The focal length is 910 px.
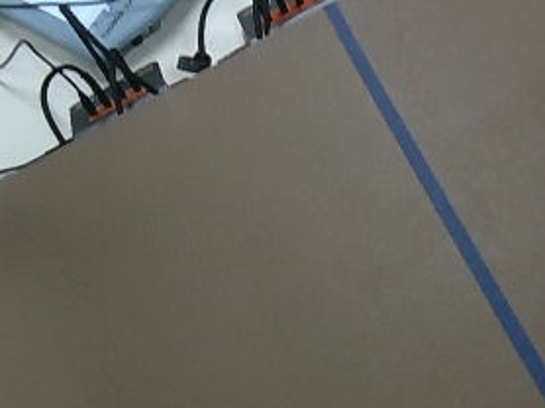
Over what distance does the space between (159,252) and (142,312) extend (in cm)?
4.6

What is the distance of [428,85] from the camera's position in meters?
0.64

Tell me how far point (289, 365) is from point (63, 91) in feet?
1.33

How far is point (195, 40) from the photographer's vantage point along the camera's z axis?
2.734ft

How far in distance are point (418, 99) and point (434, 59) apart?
3.2 cm

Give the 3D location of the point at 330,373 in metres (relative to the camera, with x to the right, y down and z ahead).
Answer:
(0.036, 0.106, 0.563)

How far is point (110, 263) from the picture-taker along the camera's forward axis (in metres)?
0.64

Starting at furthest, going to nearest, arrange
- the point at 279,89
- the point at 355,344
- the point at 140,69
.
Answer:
the point at 140,69, the point at 279,89, the point at 355,344

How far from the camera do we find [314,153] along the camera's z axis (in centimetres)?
63.6

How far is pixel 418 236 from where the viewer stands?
0.59 meters

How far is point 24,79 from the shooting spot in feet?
2.87

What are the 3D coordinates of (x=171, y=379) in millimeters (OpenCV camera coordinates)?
(-67, 116, 589)

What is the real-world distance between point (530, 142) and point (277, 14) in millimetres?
263

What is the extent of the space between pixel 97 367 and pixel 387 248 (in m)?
0.21

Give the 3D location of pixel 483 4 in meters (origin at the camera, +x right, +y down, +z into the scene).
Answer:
(0.146, -0.137, 0.653)

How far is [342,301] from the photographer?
0.58 metres

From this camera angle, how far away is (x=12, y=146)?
0.84 metres

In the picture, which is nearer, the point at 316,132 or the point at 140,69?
the point at 316,132

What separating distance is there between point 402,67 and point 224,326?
0.22 metres

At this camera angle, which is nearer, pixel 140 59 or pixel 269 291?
pixel 269 291

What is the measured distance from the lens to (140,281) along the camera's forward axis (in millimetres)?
628

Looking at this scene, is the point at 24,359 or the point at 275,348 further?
the point at 24,359

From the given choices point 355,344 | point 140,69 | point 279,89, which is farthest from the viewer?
point 140,69
